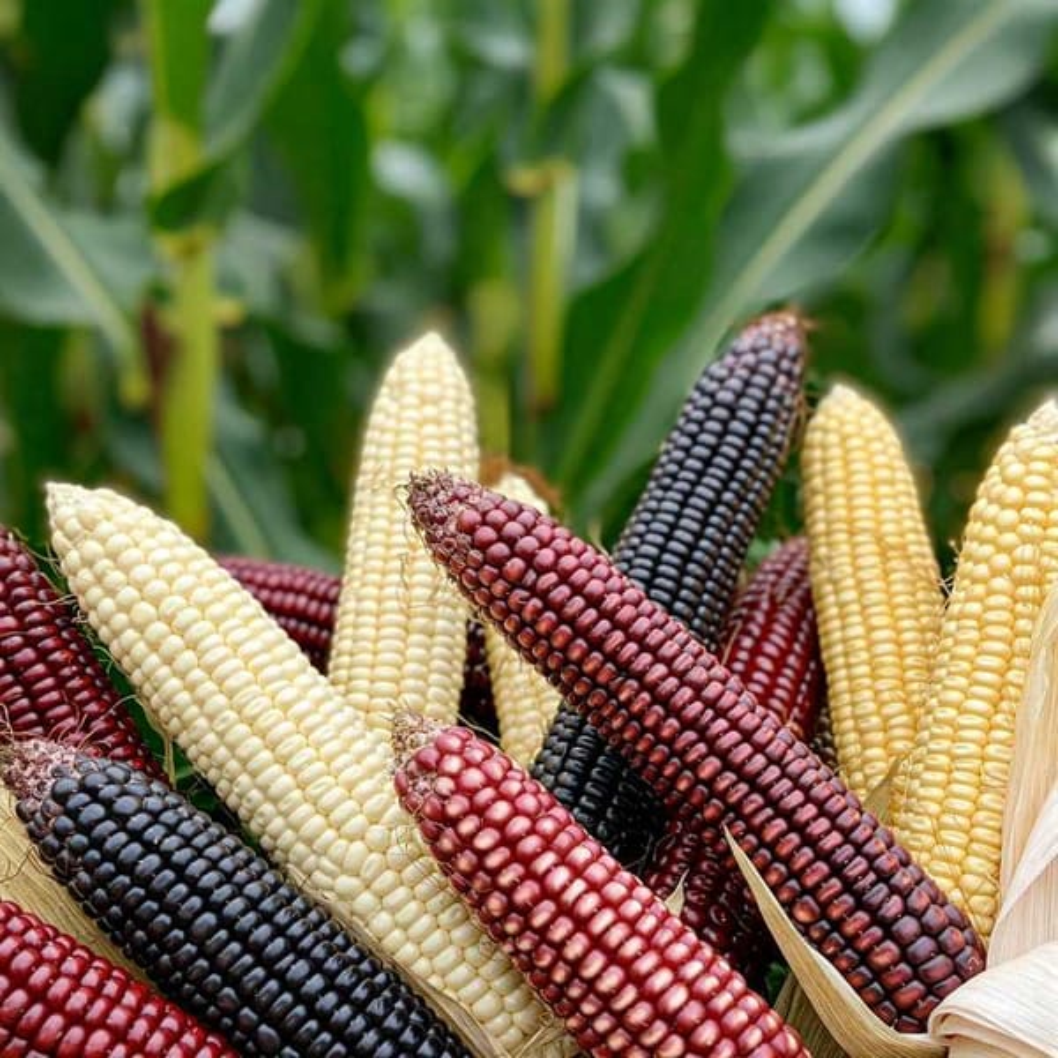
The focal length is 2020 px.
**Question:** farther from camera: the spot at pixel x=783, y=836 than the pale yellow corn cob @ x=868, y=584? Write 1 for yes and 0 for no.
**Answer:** 0

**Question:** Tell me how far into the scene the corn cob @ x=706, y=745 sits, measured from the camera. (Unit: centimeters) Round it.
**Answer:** The corn cob @ x=706, y=745 sits about 54 cm away.

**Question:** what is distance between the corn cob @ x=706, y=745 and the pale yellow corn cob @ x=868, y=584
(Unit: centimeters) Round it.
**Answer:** Estimated: 12 cm.

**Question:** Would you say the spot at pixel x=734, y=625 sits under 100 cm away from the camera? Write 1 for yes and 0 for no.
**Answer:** 1

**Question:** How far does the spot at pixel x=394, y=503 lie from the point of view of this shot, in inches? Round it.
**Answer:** Approximately 25 in.

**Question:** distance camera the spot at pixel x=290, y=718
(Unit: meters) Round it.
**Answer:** Somewhere near 0.55 m.

